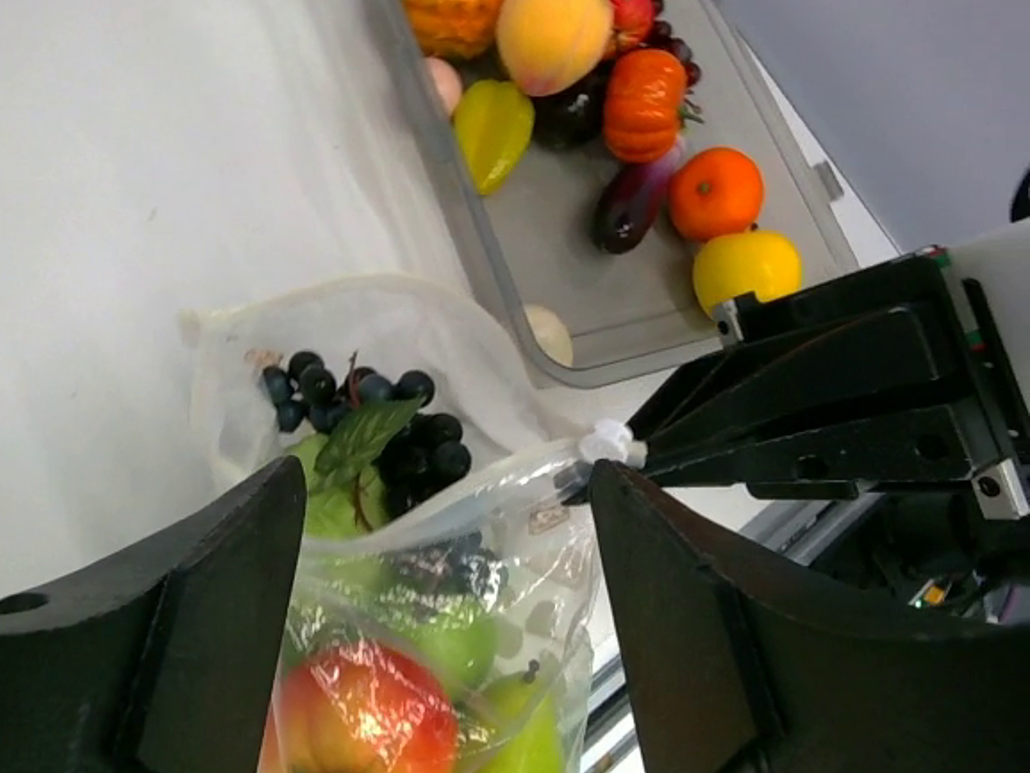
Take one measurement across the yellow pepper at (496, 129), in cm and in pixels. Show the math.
Real size ≈ 7.1 cm
Endpoints: (479, 83), (512, 168)
Apparent size = √((512 − 479)² + (168 − 83)²) = 91 px
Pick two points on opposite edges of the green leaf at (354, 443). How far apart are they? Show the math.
Real size ≈ 4.5 cm
Endpoints: (321, 477), (396, 402)
Apparent size = √((396 − 321)² + (477 − 402)²) = 106 px
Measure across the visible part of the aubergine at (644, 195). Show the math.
Real size ≈ 4.4 cm
Endpoints: (613, 179), (662, 205)
Apparent size = √((662 − 613)² + (205 − 179)²) = 55 px
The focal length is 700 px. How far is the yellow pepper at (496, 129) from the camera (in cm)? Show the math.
Distance = focal length × real size / apparent size = 700 × 7.1 / 91 = 54.6 cm
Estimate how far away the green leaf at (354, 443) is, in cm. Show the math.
Distance = focal length × real size / apparent size = 700 × 4.5 / 106 = 29.7 cm
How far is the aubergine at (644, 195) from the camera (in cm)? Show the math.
Distance = focal length × real size / apparent size = 700 × 4.4 / 55 = 56.0 cm
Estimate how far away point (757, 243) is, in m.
0.526
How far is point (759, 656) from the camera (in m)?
0.070
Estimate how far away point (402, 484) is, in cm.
31.3
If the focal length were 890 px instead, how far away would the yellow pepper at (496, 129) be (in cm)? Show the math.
Distance = focal length × real size / apparent size = 890 × 7.1 / 91 = 69.4 cm
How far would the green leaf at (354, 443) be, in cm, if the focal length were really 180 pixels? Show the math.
Distance = focal length × real size / apparent size = 180 × 4.5 / 106 = 7.6 cm
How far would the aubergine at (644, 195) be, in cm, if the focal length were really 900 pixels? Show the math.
Distance = focal length × real size / apparent size = 900 × 4.4 / 55 = 72.0 cm
